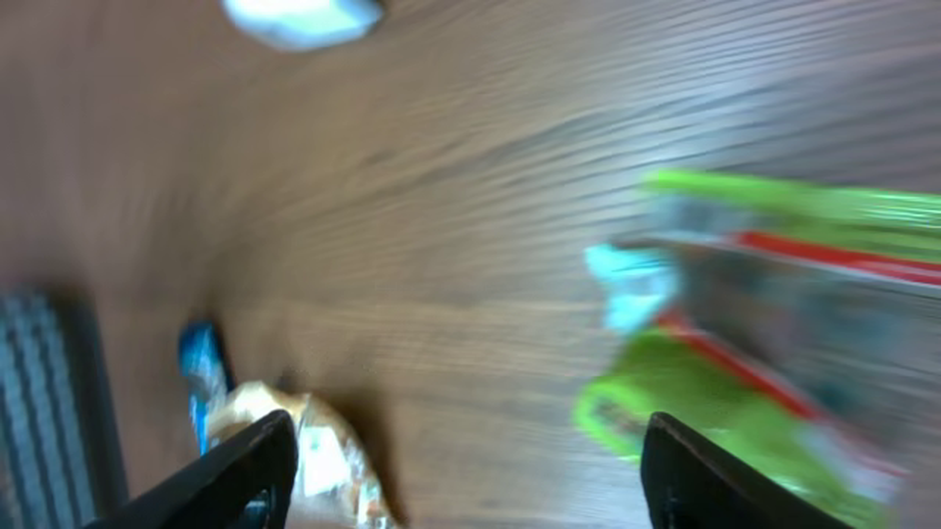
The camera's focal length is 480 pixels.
the green packet located at <877, 221> approach depth from the jaw tips	157 mm.
the green packet located at <877, 221> lateral offset from jaws	Right by 208 mm.
